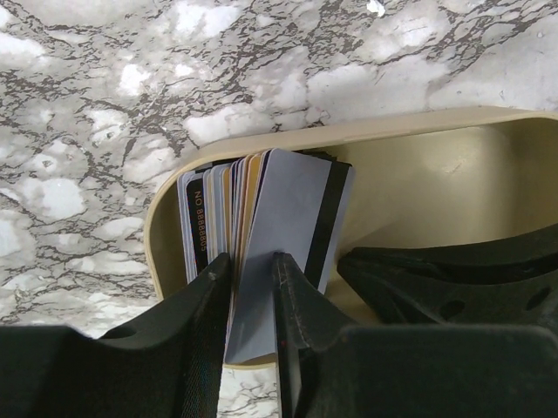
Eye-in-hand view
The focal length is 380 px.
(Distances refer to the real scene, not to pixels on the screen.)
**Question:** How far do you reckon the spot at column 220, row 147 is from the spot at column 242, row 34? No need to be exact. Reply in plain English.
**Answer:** Straight-line distance, the spot at column 220, row 147 to the spot at column 242, row 34: 5 cm.

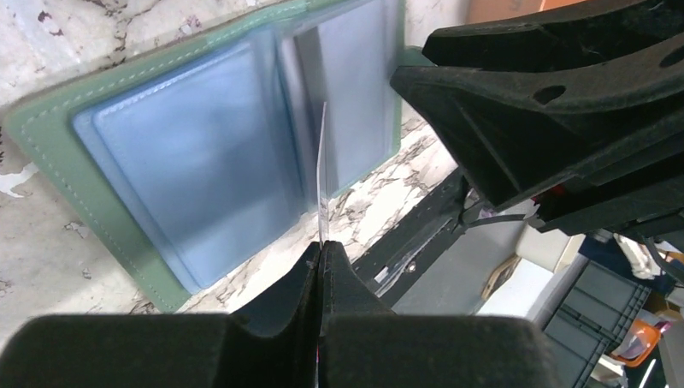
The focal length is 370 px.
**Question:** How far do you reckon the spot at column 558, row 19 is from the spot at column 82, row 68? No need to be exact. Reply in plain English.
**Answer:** Straight-line distance, the spot at column 558, row 19 to the spot at column 82, row 68: 16 cm.

